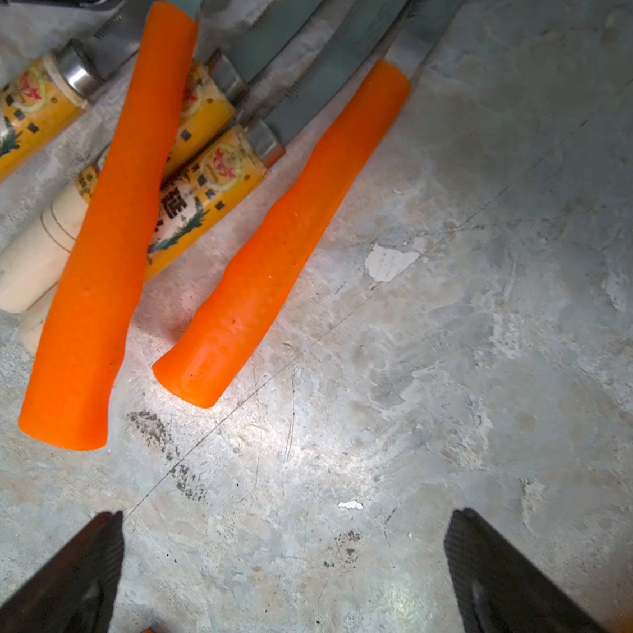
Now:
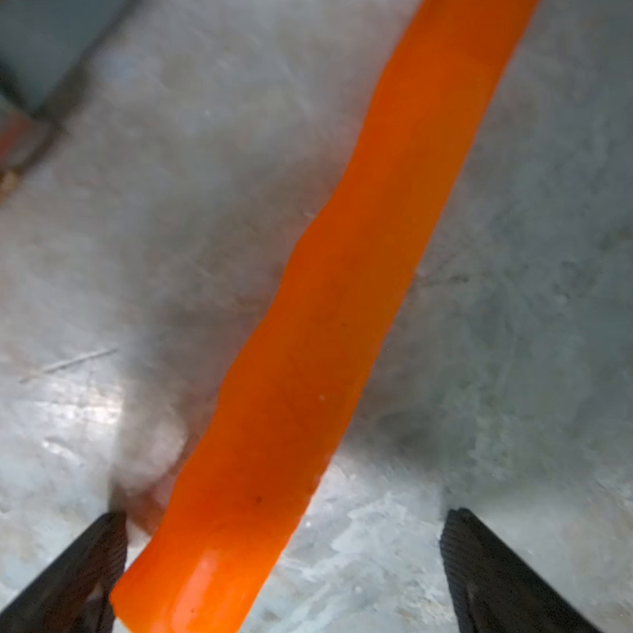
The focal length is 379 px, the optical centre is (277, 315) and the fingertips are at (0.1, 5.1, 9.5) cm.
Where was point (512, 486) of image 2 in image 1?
[520, 364]
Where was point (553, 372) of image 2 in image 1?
[541, 286]
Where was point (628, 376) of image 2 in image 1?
[594, 292]
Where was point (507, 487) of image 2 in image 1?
[516, 365]
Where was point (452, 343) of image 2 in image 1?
[476, 265]
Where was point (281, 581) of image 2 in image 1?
[368, 417]
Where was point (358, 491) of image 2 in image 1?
[418, 358]
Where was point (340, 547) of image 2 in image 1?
[405, 397]
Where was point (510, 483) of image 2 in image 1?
[518, 362]
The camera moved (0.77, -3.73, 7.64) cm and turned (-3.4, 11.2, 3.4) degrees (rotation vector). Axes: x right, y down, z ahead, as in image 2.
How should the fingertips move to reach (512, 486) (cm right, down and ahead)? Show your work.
Same point in image 1: (520, 364)
Lens distortion: small
Without the rotation = (520, 364) rotated by (3.4, -11.2, -3.4) degrees = (427, 327)
Parallax in y = 327 − 486 = -159 px
Pixels from centre = 327 − 315 = 12 px
Depth = (focal length × move down − pixels from centre × move ahead) ÷ parallax = (379 × (-3.73) − 12 × 7.64) ÷ (-159) = (-1413.67 − 91.68) ÷ (-159) = -1505.35 ÷ (-159) = 9.5 cm
Right of the camera ≈ 5.9 cm
Down from the camera ≈ 4.0 cm
Offset = (right, down, depth) − fingertips = (5.9, 4.0, 9.5) − (0.1, 5.1, 9.5) = (5.8, -1.1, 0.0) cm
Is that point where the fingertips would close? no
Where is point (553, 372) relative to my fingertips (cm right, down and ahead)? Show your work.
Same point in image 1: (541, 286)
Lens distortion: small
Without the rotation = (541, 286) rotated by (3.4, -11.2, -3.4) degrees = (442, 255)
Parallax in y = 255 − 372 = -117 px
Pixels from centre = 255 − 315 = -60 px
Depth = (focal length × move down − pixels from centre × move ahead) ÷ parallax = (379 × (-3.73) − (-60) × 7.64) ÷ (-117) = (-1413.67 − (-458.4)) ÷ (-117) = -955.27 ÷ (-117) = 8.2 cm
Right of the camera = (x − centre x) × depth ÷ focal length = (553 − 277) × 8.2 ÷ 379 = 6.0 cm
Down from the camera = (y − centre y) × depth ÷ focal length = (372 − 315) × 8.2 ÷ 379 = 1.2 cm
Offset = (right, down, depth) − fingertips = (6.0, 1.2, 8.2) − (0.1, 5.1, 9.5) = (5.9, -3.9, -1.3) cm
Is that point where the fingertips would close? no
